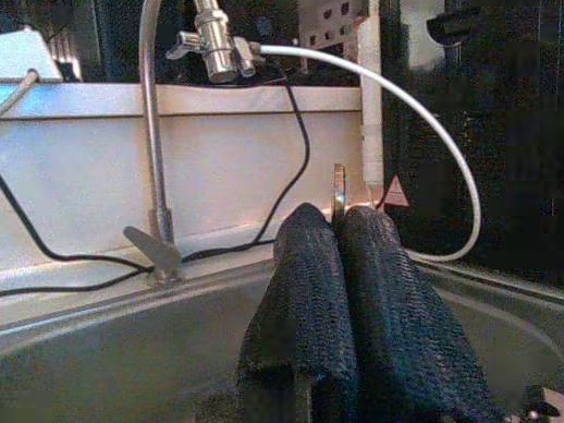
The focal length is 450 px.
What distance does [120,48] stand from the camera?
2.000 ft

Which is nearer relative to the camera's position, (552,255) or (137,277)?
(552,255)

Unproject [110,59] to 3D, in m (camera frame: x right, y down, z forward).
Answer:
(-0.236, -0.209, 0.606)

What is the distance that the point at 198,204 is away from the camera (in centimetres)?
62.4

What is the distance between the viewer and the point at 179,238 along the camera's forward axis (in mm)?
616

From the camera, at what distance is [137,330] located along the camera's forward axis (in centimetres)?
48.6

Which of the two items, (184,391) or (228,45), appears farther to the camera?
(184,391)

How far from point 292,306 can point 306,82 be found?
664 mm

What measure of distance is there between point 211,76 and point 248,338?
32.3cm

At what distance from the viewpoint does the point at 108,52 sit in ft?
1.984

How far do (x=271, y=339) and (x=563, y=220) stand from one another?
1.549 ft

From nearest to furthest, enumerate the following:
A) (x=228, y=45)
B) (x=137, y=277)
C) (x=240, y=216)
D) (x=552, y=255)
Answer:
(x=228, y=45) < (x=552, y=255) < (x=137, y=277) < (x=240, y=216)

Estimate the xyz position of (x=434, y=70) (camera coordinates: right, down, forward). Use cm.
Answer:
(18.9, -17.4, 53.1)

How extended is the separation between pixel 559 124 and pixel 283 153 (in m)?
0.383

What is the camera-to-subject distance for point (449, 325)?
0.064 m

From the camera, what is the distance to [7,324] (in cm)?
44.9

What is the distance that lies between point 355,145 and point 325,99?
4.43 inches

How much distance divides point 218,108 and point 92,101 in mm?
156

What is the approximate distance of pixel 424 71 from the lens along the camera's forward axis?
0.546 metres

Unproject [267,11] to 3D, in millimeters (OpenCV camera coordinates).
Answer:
(-23, -315, 685)

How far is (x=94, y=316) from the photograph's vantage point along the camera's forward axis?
1.540ft

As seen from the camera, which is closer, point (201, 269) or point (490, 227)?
point (490, 227)

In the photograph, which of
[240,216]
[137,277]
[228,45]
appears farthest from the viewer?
[240,216]
